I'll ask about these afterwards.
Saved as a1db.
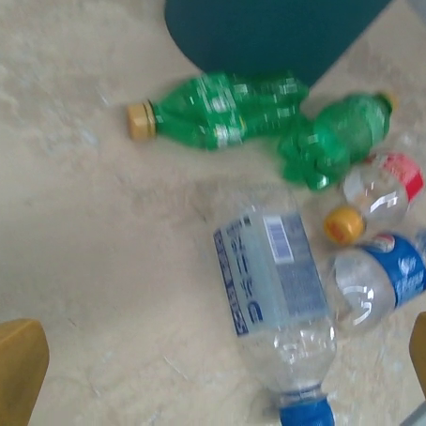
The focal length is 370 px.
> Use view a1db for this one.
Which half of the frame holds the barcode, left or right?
right
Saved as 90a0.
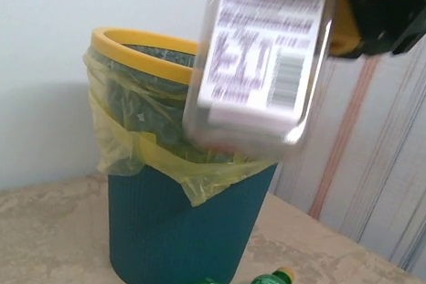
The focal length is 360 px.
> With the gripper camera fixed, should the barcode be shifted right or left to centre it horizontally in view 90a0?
left
